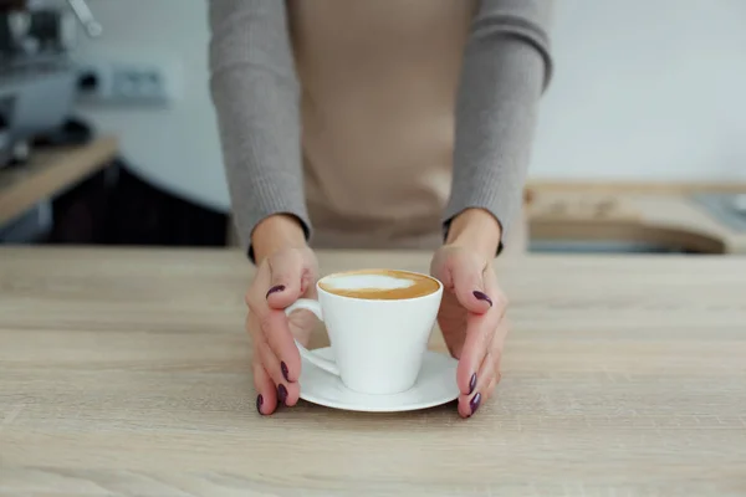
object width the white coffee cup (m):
0.11
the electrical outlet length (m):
0.23
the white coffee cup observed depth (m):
1.23
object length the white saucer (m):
0.14
